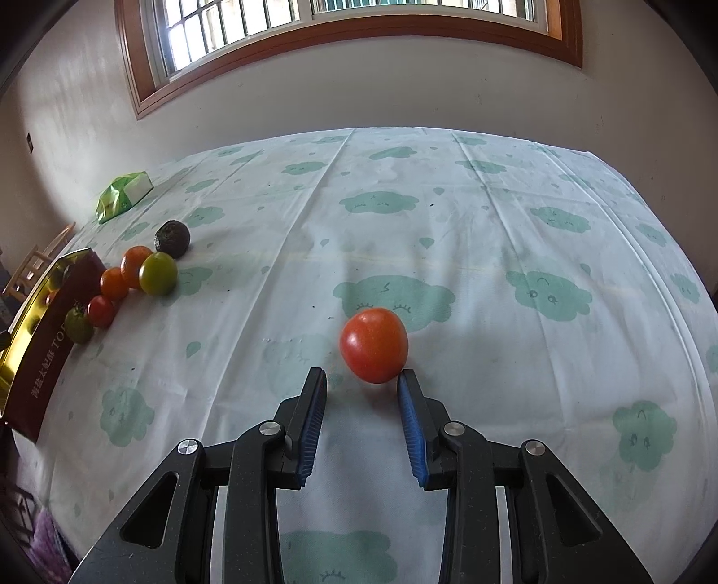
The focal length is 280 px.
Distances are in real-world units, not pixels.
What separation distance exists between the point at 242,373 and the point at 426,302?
0.368 ft

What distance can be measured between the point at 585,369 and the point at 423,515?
0.395 ft

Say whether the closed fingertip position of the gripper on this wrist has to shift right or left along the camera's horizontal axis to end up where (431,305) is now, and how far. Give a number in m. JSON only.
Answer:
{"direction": "right", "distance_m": 0.041}

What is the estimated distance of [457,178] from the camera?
10.55 inches

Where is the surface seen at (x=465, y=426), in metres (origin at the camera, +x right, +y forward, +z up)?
(0.033, 0.077, -0.039)

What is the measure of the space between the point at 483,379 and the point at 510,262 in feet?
0.320

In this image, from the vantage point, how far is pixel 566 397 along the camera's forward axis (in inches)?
4.36

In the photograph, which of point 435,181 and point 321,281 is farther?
point 435,181

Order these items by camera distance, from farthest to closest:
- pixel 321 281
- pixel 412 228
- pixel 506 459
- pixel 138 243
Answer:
pixel 138 243, pixel 412 228, pixel 321 281, pixel 506 459

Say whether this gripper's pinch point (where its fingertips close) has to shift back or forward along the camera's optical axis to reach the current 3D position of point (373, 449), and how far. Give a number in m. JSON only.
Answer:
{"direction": "back", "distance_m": 0.020}

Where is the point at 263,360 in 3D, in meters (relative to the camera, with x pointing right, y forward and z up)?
(-0.053, 0.143, -0.030)

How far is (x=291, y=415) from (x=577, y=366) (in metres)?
0.153

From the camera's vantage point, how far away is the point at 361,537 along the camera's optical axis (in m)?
0.083

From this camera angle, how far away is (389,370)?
0.110 m

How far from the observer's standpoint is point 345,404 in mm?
124

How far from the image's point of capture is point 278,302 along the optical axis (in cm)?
16.9

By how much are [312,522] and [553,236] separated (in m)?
0.267

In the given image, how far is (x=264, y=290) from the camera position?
0.178 metres

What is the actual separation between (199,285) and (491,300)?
0.209m

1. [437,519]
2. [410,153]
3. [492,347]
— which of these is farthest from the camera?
[410,153]

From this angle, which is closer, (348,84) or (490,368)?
(490,368)

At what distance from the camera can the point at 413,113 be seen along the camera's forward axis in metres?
0.598

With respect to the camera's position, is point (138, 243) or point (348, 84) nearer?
point (138, 243)

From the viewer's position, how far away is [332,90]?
57.9cm

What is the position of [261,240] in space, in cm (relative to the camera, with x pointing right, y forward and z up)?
(-8.2, 21.7, 5.3)

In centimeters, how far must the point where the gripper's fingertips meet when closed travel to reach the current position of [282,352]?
4.7

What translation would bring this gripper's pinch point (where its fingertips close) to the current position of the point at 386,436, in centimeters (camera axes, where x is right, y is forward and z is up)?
(1.1, -1.7, -2.2)
